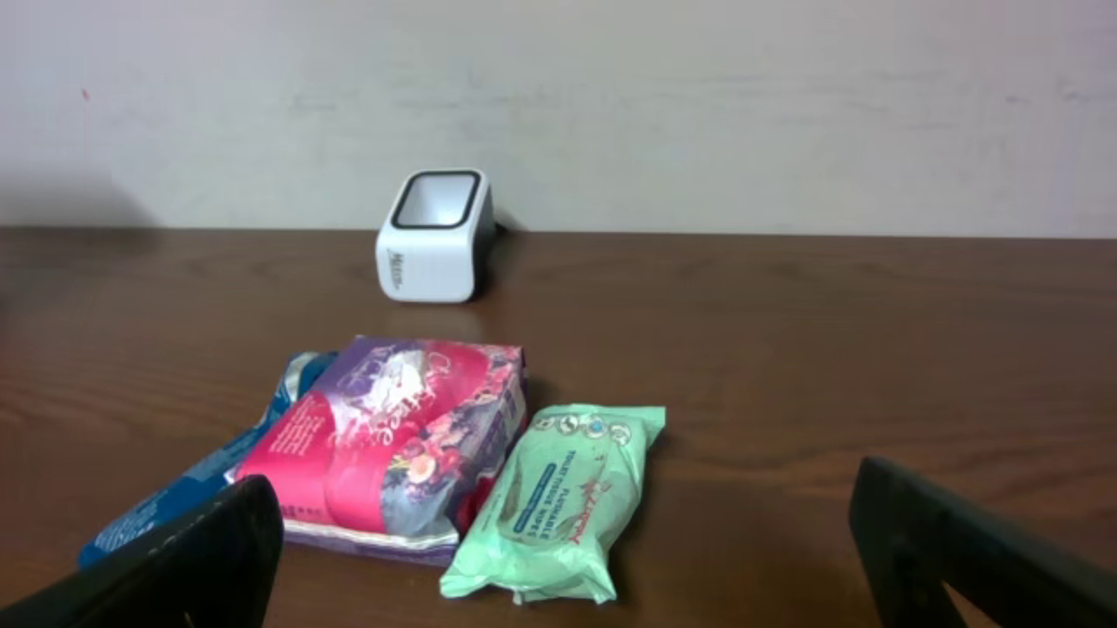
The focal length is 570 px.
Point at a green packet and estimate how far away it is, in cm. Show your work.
Position in the image: (555, 511)
Edge pixels: (495, 485), (626, 523)
Size in pixels = √((626 − 495)² + (523 − 485)²) = 136 px
Real size ≈ 6.6 cm
Distance = focal length × real size / size in pixels = 570 × 6.6 / 136 = 27.7 cm
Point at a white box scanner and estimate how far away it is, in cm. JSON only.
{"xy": [440, 225], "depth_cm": 48.2}
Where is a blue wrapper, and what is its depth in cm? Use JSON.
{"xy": [196, 487], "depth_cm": 29.0}
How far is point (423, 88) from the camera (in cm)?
56.6
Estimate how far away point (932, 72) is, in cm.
47.6
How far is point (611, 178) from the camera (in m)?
0.58
